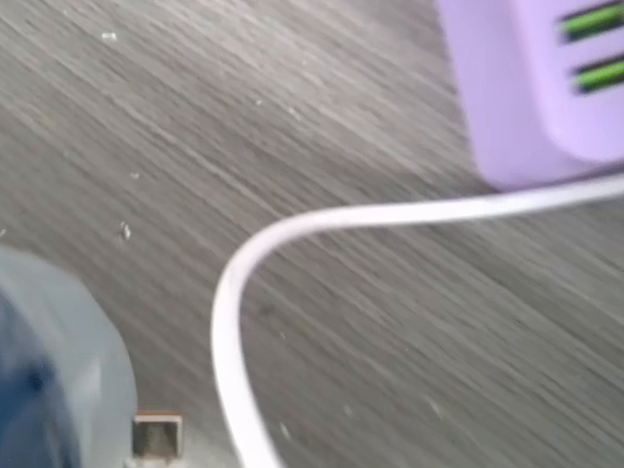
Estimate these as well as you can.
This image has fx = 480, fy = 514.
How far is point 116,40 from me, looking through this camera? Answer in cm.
Around 13.8 cm.
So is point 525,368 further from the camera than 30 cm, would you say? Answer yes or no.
No.
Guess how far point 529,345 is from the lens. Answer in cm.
Around 13.8 cm.
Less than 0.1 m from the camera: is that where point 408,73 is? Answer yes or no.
No.
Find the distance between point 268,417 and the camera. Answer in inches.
Around 5.2 in.
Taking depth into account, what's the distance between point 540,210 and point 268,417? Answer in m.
Around 0.083 m.
